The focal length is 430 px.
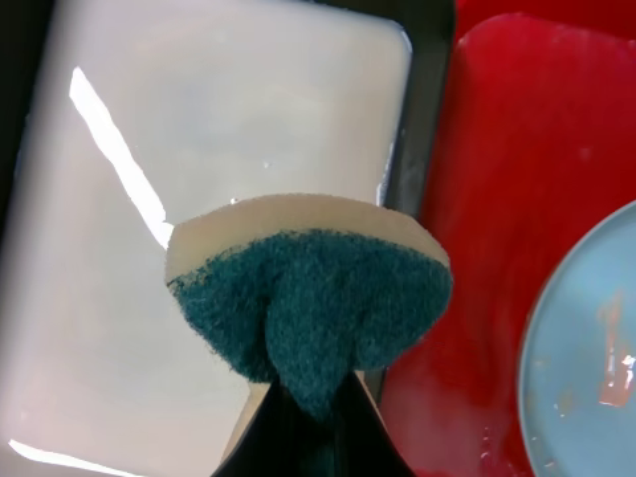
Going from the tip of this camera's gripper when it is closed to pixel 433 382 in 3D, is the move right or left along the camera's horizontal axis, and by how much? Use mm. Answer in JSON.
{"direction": "right", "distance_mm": 57}

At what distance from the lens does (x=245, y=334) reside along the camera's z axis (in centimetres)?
8.1

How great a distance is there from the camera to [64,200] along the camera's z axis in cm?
20.1

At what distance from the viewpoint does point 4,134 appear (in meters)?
0.190

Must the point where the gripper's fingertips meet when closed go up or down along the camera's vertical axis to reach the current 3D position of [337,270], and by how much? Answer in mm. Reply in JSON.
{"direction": "up", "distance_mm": 28}

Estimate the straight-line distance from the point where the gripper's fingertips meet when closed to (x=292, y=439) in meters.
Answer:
0.020

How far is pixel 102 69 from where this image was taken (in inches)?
7.97

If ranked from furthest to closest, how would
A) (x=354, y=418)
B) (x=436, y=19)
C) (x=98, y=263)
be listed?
(x=98, y=263)
(x=436, y=19)
(x=354, y=418)

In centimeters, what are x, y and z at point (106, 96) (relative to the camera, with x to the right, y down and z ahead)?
(-10.0, -6.7, 20.2)

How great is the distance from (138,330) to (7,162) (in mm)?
96

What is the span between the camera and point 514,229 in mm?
208

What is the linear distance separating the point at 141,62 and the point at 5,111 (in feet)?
0.204

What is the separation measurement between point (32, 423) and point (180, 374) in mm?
73

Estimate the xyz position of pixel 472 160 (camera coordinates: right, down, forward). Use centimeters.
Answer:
(7.5, -3.7, 20.7)

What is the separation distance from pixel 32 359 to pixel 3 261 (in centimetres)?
4.8

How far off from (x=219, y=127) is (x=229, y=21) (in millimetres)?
51

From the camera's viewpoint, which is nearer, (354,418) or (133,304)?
(354,418)

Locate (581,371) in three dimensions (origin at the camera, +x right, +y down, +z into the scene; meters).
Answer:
(0.128, 0.065, 0.207)

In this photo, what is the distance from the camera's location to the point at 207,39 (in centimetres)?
20.4

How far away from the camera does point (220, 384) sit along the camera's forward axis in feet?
0.664

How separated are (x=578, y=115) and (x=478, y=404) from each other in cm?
14.9

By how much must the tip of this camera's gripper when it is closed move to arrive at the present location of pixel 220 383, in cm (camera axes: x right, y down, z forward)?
(-4.5, 3.4, 10.7)

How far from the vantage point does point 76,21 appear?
0.664ft

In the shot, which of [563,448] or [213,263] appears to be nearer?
[213,263]

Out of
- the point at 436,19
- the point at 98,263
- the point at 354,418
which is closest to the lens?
the point at 354,418

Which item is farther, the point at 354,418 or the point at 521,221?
the point at 521,221

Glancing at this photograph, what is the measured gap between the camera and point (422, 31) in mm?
193
